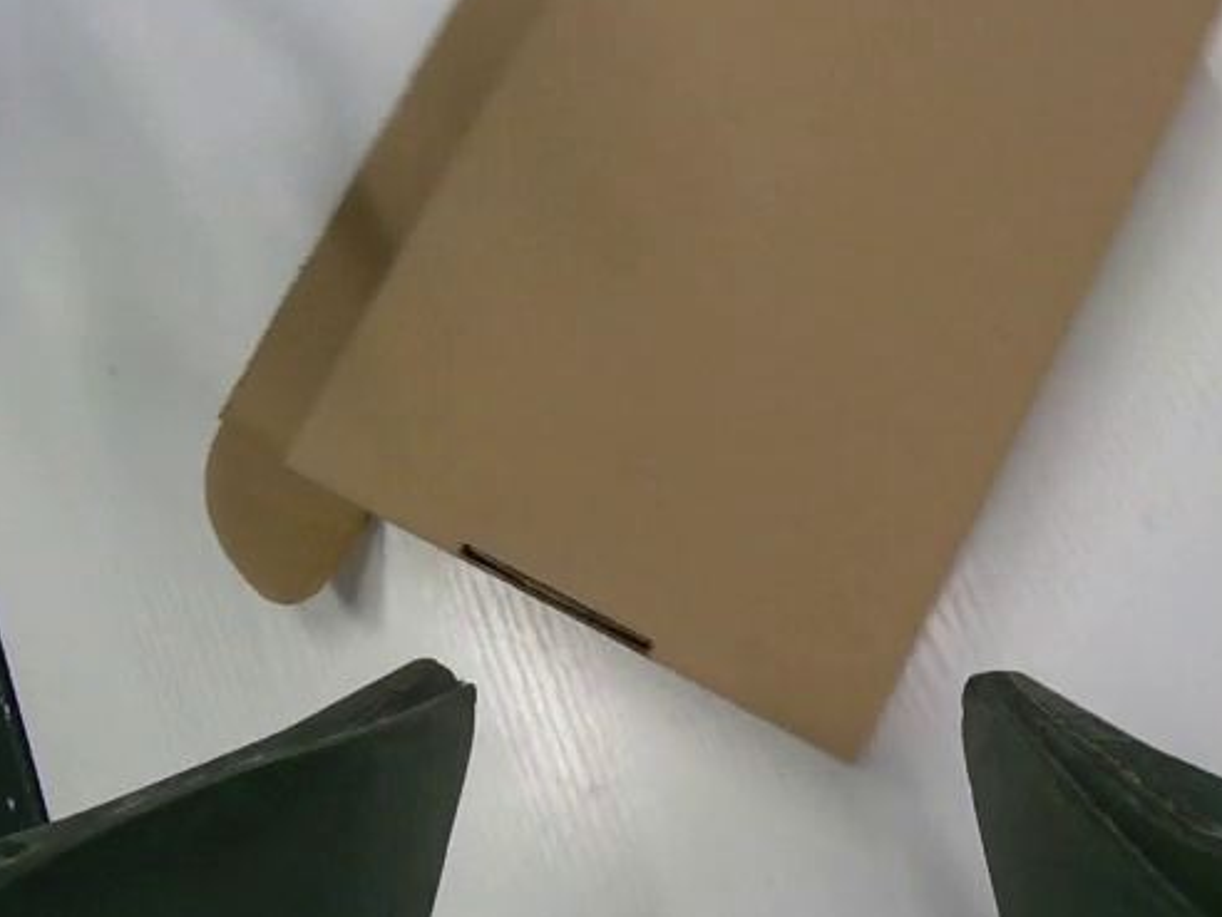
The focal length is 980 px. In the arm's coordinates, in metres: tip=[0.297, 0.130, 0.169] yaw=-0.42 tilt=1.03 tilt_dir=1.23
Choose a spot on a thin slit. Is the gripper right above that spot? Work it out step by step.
Thin slit: pixel (557, 600)
Going straight down, the gripper lands at: (772, 703)
Error right in the image ≈ -0.058 m
Error up in the image ≈ 0.027 m
Image right, in the arm's axes = (cos(yaw), sin(yaw)) = (cos(-0.42), sin(-0.42)) = (0.913, -0.408)
Image up, in the arm's axes = (-sin(yaw), cos(yaw)) = (0.408, 0.913)
Move = error right × image right + error up × image up = -0.058 × (0.913, -0.408) + 0.027 × (0.408, 0.913) = (-0.042, 0.048) m
Goal = tip + move = (0.297, 0.130) + (-0.042, 0.048) = (0.255, 0.178) m
Distance to move = √((-0.042)² + 0.048²) = 0.064 m
Lined up (within 0.02 m)? 0.064 ≥ 0.02, so no
